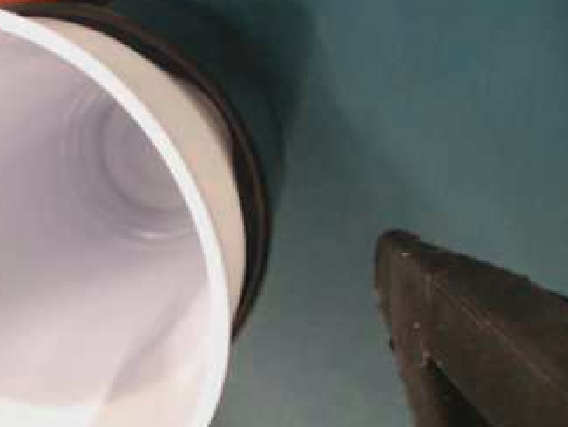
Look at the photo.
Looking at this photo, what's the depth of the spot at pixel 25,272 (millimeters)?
212 millimeters
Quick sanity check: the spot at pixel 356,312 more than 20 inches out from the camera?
no
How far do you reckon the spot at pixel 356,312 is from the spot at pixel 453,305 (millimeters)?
154 millimeters
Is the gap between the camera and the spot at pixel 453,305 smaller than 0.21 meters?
yes
